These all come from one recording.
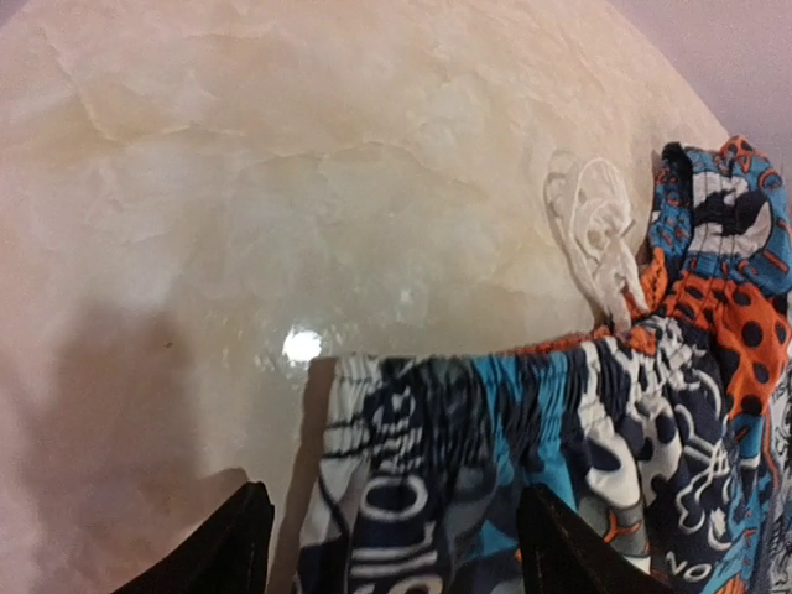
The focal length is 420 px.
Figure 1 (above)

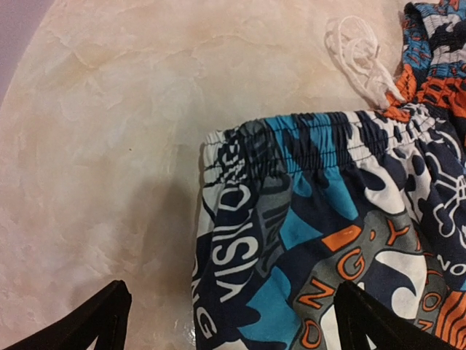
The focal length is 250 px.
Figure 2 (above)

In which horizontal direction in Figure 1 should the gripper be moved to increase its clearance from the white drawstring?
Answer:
Left.
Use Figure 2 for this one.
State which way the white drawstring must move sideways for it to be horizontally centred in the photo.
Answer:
Left.
